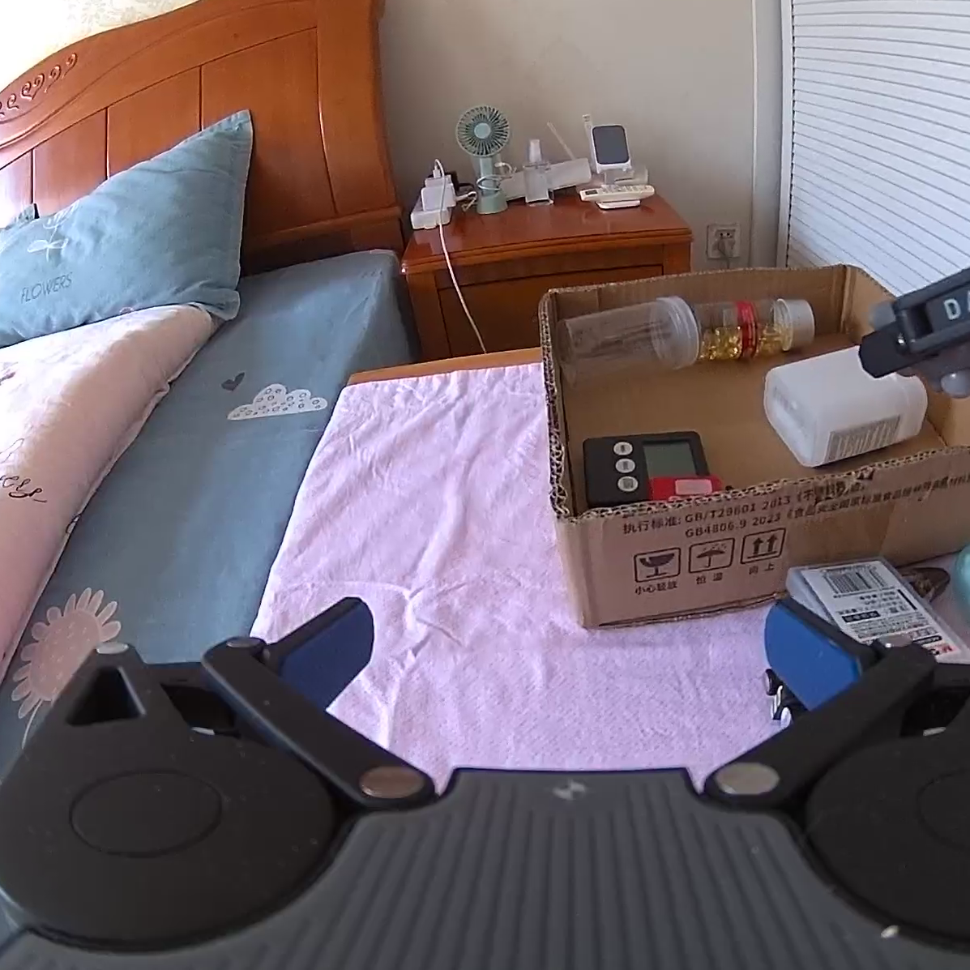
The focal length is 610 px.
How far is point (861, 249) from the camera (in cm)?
96.8
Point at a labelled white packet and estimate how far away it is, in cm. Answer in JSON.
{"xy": [869, 598], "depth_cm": 23.8}
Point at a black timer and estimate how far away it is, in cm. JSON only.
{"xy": [646, 464], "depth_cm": 33.5}
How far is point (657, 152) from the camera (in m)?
1.200
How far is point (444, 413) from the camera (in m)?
0.440
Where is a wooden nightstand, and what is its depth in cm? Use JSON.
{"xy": [553, 266], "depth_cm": 93.7}
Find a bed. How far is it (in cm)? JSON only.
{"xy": [131, 403], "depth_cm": 61.2}
